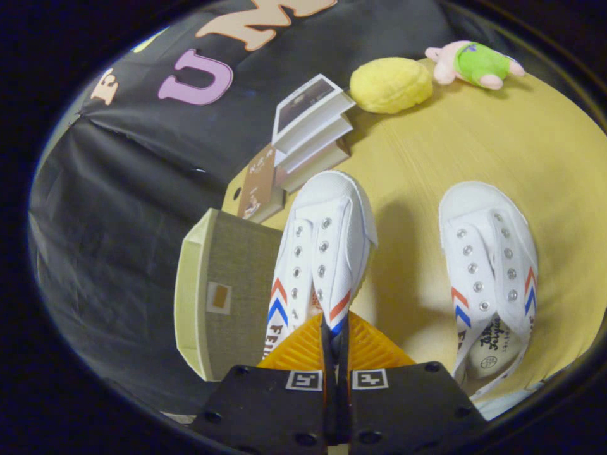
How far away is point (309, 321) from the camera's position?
123 millimetres

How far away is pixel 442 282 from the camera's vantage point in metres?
0.187

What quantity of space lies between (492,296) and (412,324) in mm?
124

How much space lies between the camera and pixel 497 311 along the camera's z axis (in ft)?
0.278

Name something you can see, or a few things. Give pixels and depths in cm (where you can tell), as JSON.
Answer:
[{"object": "yellow table", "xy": [496, 145], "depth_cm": 16.7}, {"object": "white canvas shoe", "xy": [322, 242]}, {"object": "storage box", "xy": [224, 297], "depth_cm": 23.2}, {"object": "yellow plush bun", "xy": [391, 84], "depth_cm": 24.4}]

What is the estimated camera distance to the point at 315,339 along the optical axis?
102 mm

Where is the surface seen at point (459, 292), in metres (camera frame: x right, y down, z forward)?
(0.118, 0.057, 0.118)

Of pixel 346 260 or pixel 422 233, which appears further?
pixel 422 233

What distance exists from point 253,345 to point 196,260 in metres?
0.264

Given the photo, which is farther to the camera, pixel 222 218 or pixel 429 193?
pixel 222 218

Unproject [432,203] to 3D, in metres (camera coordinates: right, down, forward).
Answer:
(0.164, -0.038, 0.230)

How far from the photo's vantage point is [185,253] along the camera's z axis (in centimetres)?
39.7

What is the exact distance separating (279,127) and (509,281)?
17.77 inches

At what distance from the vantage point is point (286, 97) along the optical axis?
0.651 m

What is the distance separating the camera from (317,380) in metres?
0.059

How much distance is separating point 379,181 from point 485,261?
0.227 meters

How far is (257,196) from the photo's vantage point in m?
0.502

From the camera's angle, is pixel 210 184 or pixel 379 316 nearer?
pixel 379 316
